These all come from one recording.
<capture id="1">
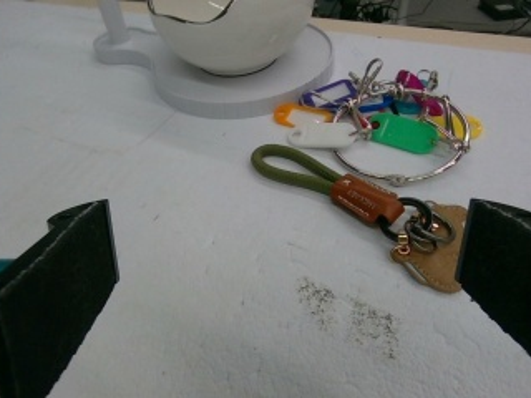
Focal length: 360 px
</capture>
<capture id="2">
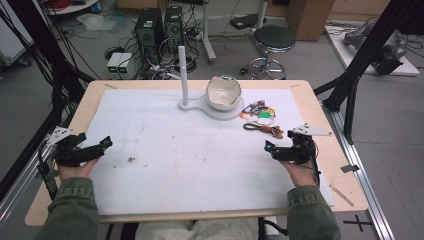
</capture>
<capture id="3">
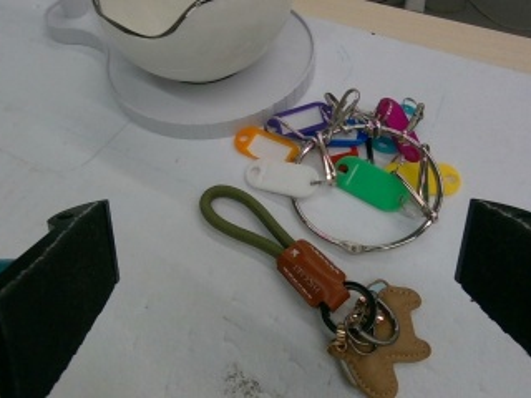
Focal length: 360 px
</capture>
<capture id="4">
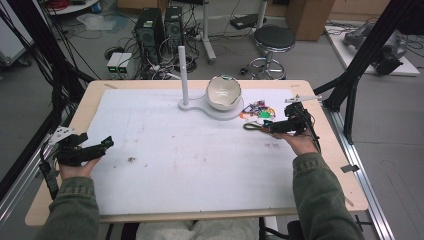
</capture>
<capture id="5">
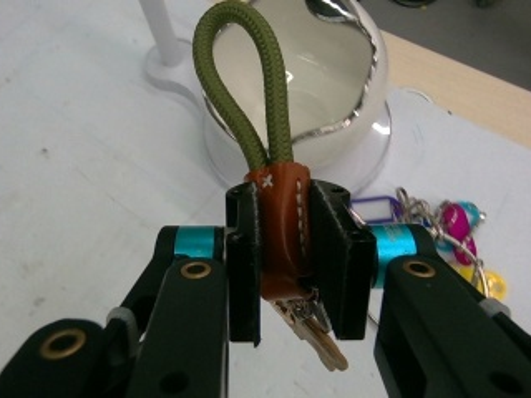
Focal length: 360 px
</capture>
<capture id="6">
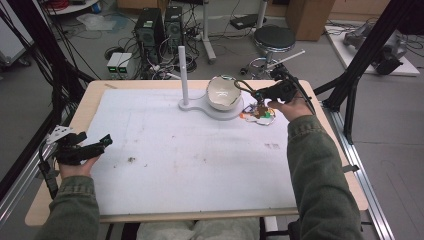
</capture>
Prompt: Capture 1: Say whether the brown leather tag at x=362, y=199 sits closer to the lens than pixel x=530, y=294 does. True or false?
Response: false

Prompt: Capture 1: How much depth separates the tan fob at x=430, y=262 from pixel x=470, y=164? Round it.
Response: 5 centimeters

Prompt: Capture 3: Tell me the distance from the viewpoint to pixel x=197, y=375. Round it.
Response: 17 centimeters

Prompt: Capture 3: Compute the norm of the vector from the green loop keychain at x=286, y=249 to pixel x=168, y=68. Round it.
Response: 14 centimeters

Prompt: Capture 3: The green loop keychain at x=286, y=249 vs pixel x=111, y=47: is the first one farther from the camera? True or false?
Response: false

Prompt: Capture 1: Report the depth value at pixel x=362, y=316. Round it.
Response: 17 centimeters

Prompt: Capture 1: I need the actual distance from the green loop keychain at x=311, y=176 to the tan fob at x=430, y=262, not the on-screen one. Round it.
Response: 8 centimeters

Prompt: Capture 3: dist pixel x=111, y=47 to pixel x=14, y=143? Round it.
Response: 11 centimeters

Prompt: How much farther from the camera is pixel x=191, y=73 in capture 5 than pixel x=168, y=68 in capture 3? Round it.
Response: 12 centimeters

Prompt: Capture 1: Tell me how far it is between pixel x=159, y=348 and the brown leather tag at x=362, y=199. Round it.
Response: 13 centimeters

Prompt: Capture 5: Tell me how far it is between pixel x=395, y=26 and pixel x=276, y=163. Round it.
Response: 136 centimeters

